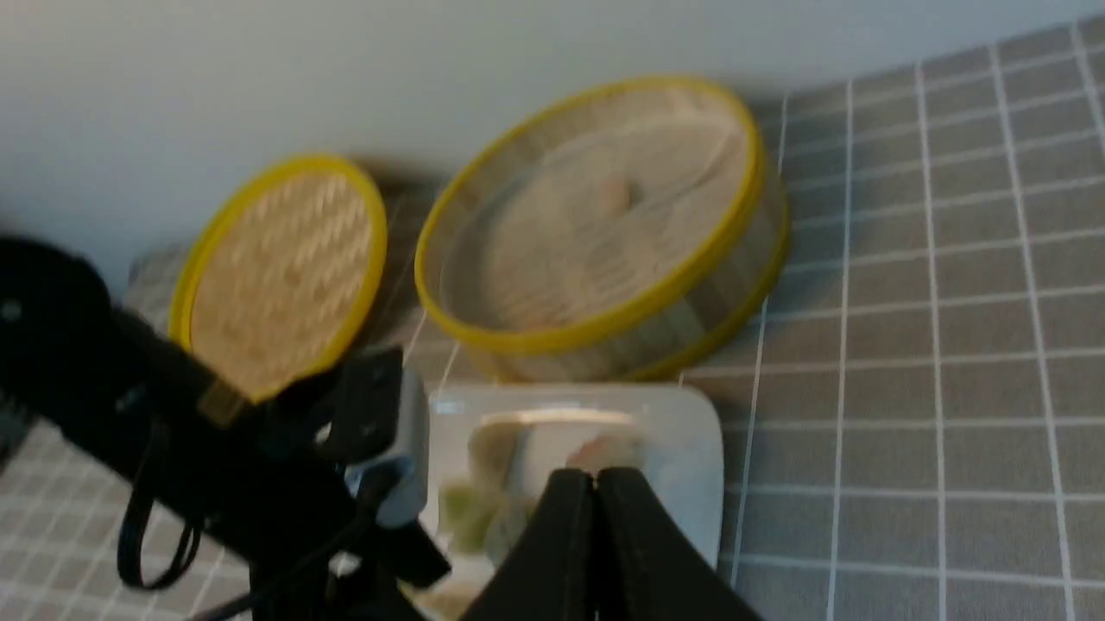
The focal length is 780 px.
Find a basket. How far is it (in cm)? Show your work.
Pixel: (604, 240)
Edges: (435, 321), (772, 166)
Span in the image = √((772 − 435)² + (321 − 166)²) = 371 px
Real span ≈ 24.0 cm
Depth = focal length × real span ÷ span in the image = 780 × 24.0 ÷ 371 = 50.5 cm
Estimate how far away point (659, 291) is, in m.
0.438
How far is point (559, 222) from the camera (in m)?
0.591
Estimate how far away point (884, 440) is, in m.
0.401
